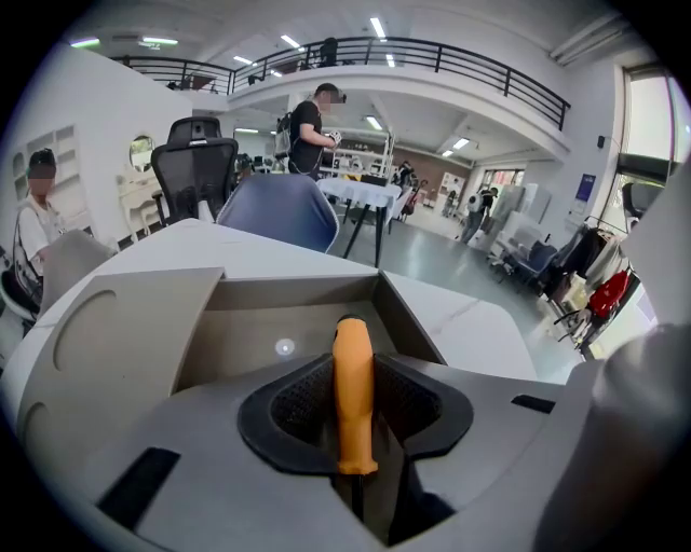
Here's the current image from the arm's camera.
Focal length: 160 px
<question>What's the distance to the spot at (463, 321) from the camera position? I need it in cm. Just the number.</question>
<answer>17.1</answer>
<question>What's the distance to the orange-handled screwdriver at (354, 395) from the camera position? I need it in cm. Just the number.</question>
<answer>7.8</answer>
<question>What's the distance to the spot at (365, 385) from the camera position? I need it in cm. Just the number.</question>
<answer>8.2</answer>
